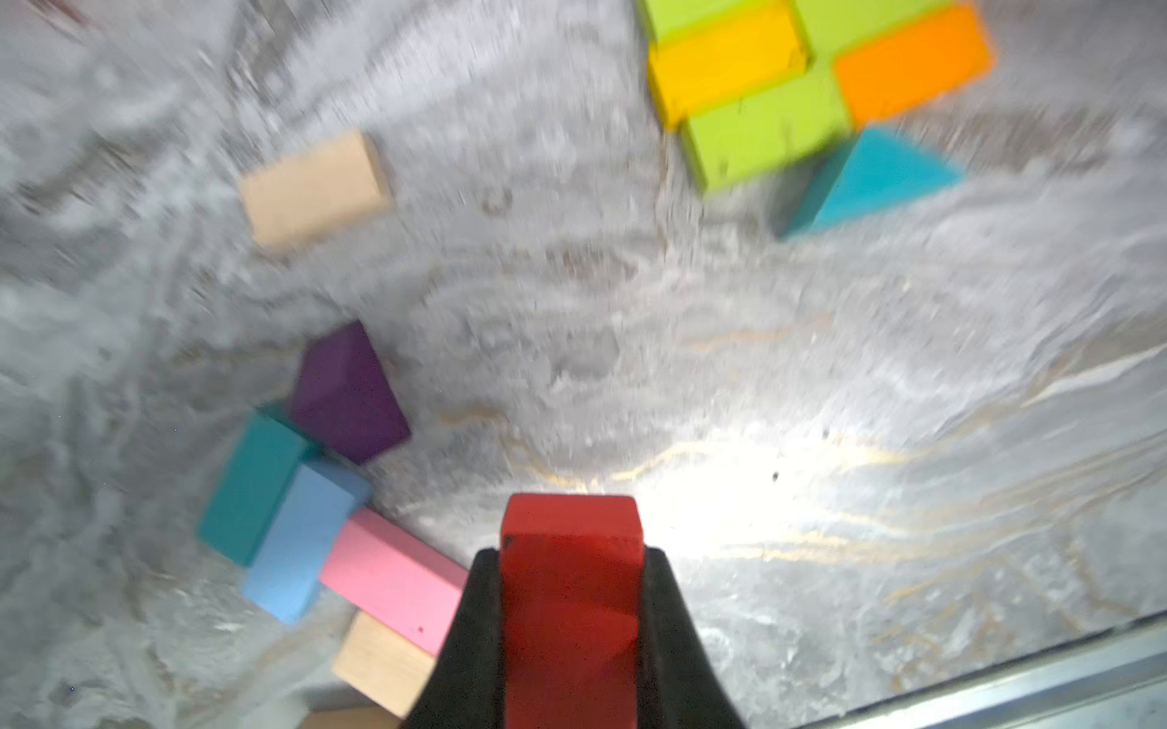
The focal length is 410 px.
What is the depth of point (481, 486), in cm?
18.8
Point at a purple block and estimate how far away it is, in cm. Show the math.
Location: (342, 406)
Edge pixels: (313, 343), (366, 460)
Size in the image = √((366 − 313)² + (460 − 343)²) = 128 px
Real size ≈ 5.5 cm
Depth = focal length × real size ÷ size in the image = 410 × 5.5 ÷ 128 = 17.6 cm
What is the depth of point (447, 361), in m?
0.189
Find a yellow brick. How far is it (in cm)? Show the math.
Location: (743, 54)
Edge pixels: (652, 91), (798, 32)
Size in the image = √((798 − 652)² + (91 − 32)²) = 157 px
Real size ≈ 6.3 cm
Depth = focal length × real size ÷ size in the image = 410 × 6.3 ÷ 157 = 16.5 cm
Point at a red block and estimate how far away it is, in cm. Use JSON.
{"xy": [573, 540], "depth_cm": 8.0}
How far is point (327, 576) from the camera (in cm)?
17.7
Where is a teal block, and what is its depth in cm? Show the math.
Location: (877, 173)
Edge pixels: (853, 137), (876, 210)
Size in the image = √((876 − 853)² + (210 − 137)²) = 77 px
Real size ≈ 2.7 cm
Depth = focal length × real size ÷ size in the image = 410 × 2.7 ÷ 77 = 14.4 cm
